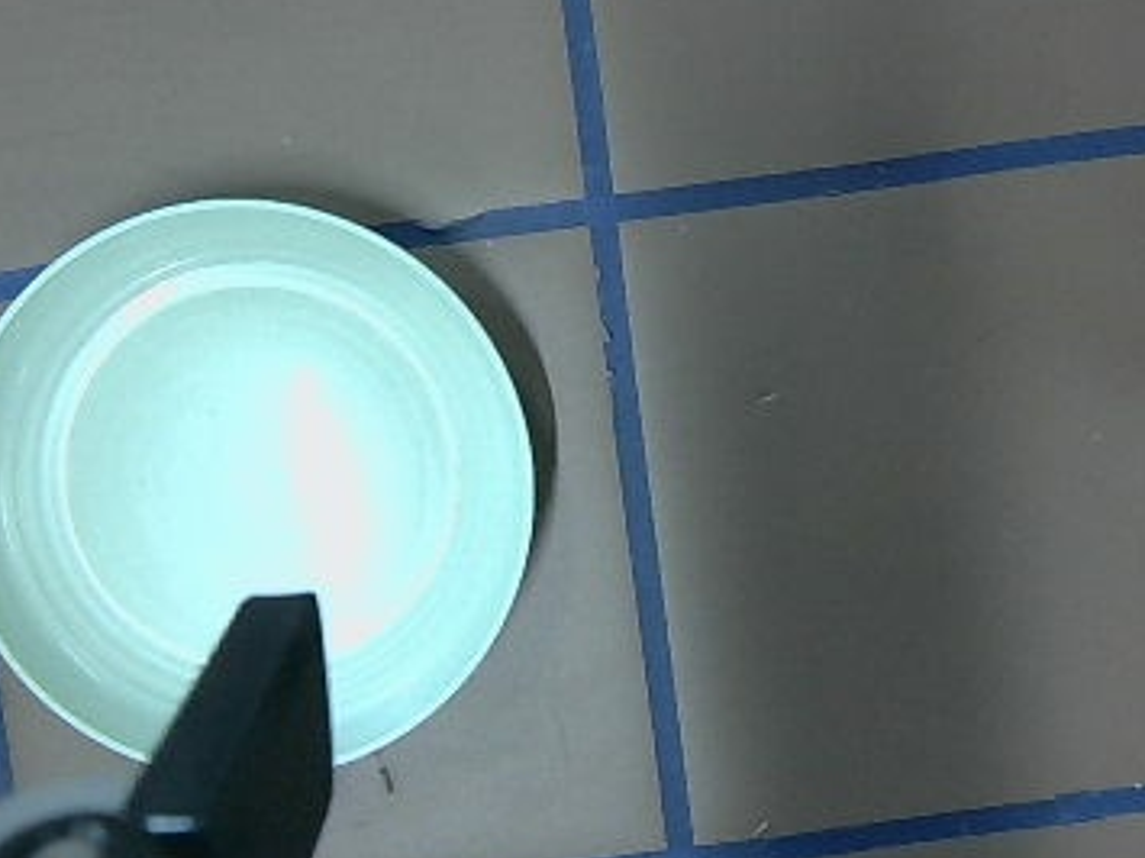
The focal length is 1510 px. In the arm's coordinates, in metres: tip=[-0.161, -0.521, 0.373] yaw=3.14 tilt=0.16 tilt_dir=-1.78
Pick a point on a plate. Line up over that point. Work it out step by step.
Plate: at (237, 401)
Spot straight below the gripper: (691, 321)
Gap right in the image: about -0.157 m
Gap up in the image: about -0.023 m
Image right, in the arm's axes = (cos(yaw), sin(yaw)) = (cos(3.14), sin(3.14)) = (-1.000, 0.002)
Image up, in the arm's axes = (-sin(yaw), cos(yaw)) = (-0.002, -1.000)
Move = gap right * image right + gap up * image up = -0.157 * (-1.000, 0.002) + (-0.023) * (-0.002, -1.000) = (0.157, 0.023) m
Target = tip + move = (-0.161, -0.521) + (0.157, 0.023) = (-0.004, -0.498) m
Distance to move = sqrt(0.157^2 + 0.023^2) = 0.159 m
Lined up to begin with (within 0.02 m)? 0.159 >= 0.02, so no
